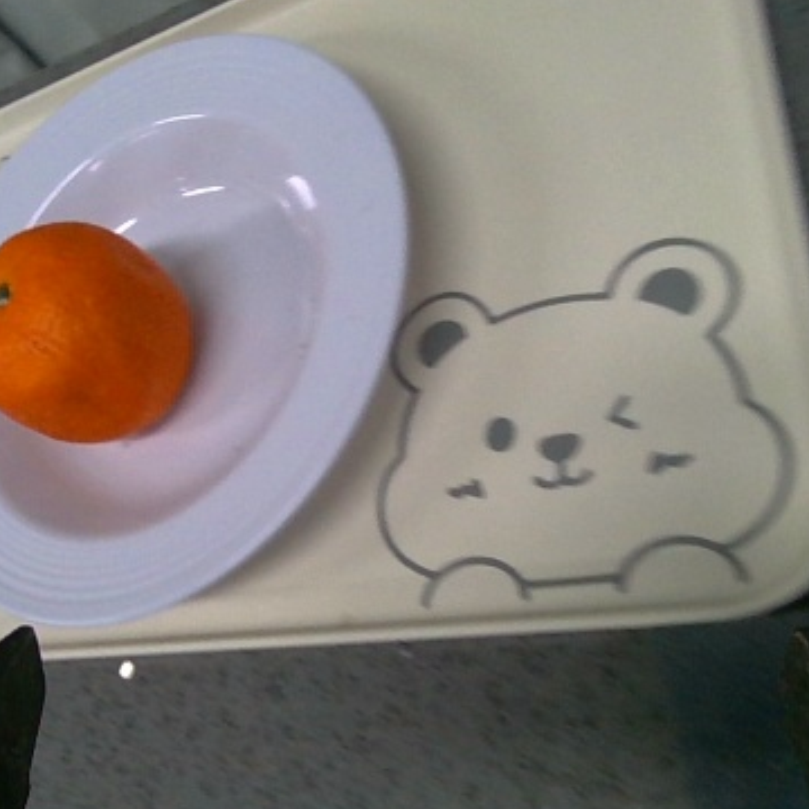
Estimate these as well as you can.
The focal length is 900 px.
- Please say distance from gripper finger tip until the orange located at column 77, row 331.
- My estimate: 214 mm.
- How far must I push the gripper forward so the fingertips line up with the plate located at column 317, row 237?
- The plate located at column 317, row 237: 223 mm.
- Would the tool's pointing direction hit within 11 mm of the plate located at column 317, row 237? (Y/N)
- N
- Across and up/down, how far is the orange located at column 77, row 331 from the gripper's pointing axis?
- You'd move 86 mm left and 41 mm down.
